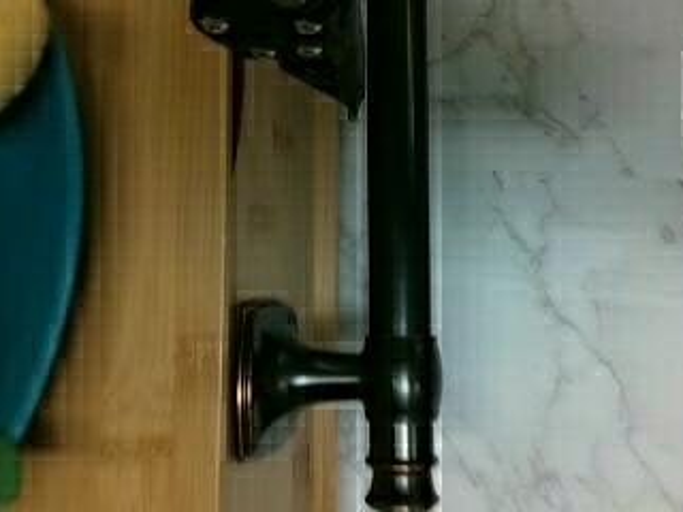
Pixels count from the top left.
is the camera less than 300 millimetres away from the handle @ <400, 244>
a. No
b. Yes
b

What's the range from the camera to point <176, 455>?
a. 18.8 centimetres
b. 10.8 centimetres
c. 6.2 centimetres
a

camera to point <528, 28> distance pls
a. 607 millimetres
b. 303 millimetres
b

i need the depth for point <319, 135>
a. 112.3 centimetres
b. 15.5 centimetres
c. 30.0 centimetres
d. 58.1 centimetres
c

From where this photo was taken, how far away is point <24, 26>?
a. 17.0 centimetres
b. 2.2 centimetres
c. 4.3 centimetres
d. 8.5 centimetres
a

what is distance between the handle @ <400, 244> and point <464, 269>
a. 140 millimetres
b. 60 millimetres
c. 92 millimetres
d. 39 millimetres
c

